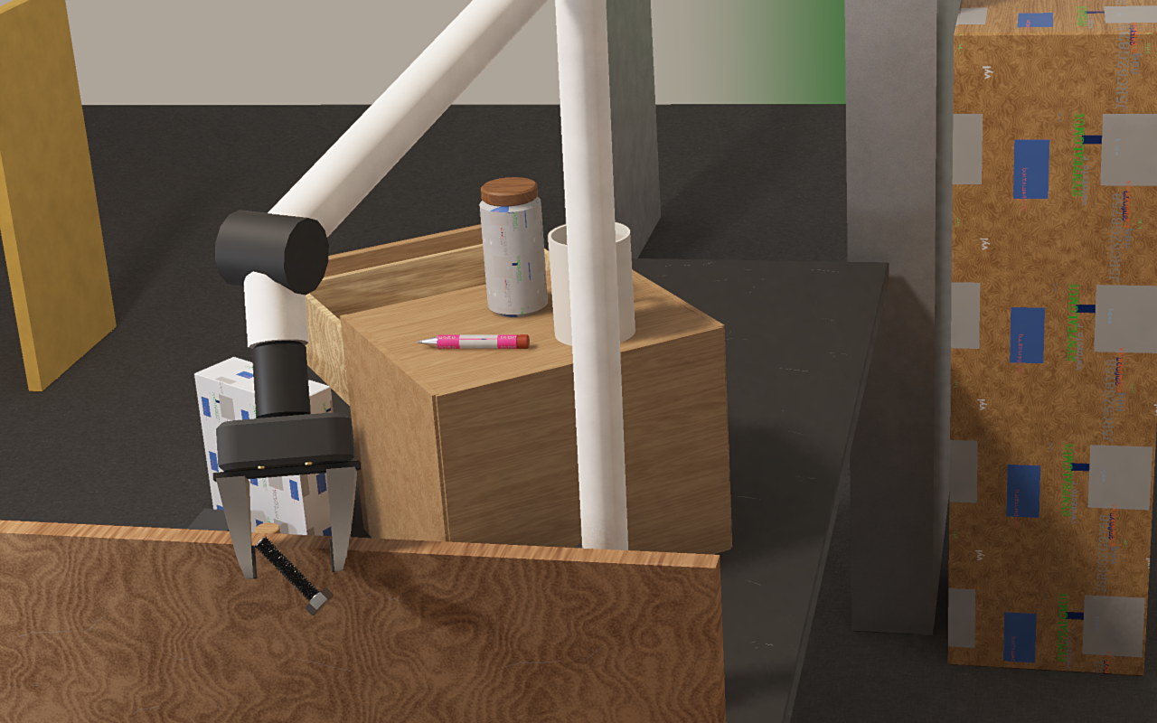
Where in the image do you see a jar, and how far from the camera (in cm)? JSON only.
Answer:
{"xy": [513, 247], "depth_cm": 220.0}

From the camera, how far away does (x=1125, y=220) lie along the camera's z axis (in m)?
2.939

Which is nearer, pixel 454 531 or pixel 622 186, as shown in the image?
pixel 454 531

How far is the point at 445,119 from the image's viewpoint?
6.555 meters

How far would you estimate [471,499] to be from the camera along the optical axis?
2102 millimetres

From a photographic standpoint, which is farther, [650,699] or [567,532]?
[567,532]

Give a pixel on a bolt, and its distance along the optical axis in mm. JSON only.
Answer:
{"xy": [295, 577], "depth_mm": 1473}

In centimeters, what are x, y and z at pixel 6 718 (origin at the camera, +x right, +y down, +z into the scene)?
(-45.6, 28.5, 162.5)

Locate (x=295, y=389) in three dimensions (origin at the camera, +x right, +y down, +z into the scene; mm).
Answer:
(-206, 21, 1482)

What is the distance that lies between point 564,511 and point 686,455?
0.151 metres

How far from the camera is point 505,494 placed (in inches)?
83.41

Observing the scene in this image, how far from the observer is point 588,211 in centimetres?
179.7

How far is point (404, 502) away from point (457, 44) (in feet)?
2.366

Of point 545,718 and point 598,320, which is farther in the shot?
point 598,320

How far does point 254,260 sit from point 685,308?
0.824 meters

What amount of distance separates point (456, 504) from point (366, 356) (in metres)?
0.222

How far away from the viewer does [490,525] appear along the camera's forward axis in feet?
6.963

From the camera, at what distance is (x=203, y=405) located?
232.4cm

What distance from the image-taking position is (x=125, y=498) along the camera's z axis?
405.4 centimetres
